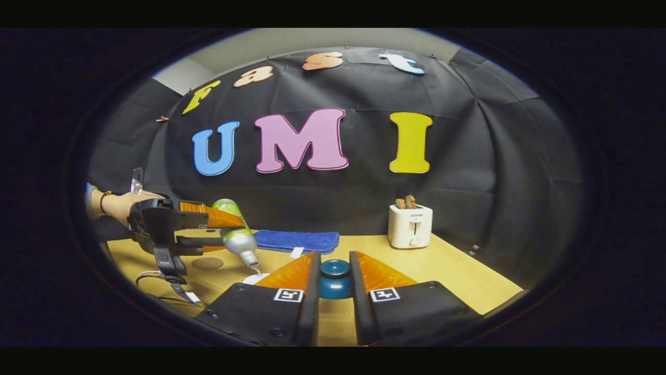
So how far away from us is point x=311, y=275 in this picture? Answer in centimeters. approx. 9.7 centimeters
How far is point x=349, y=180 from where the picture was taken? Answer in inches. approx. 21.9 inches
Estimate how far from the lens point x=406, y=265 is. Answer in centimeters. approx. 32.9 centimeters
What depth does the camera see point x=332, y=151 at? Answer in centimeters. approx. 53.2 centimeters
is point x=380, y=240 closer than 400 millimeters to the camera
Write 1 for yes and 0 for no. 0
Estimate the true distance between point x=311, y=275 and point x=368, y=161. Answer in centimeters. approx. 49.9 centimeters
